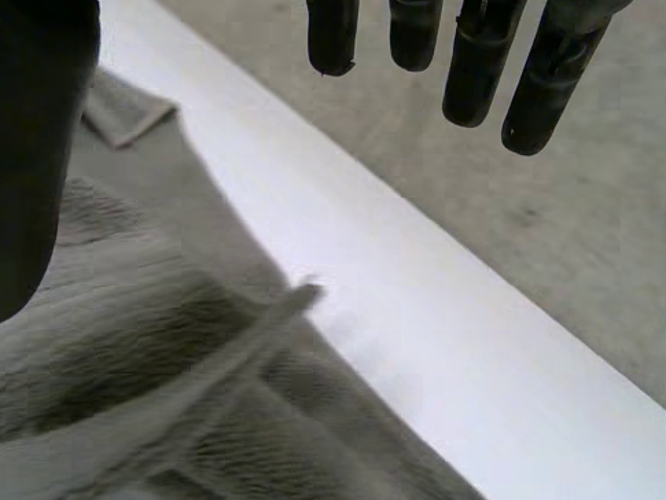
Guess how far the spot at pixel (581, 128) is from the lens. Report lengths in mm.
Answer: Close to 579 mm.
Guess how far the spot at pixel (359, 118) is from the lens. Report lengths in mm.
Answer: 699 mm, roughly.
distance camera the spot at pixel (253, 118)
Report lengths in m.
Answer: Roughly 0.638 m from the viewpoint.
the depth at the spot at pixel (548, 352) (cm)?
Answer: Around 54.7 cm.
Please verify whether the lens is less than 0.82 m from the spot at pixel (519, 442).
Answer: yes
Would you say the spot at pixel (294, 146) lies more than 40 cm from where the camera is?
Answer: yes
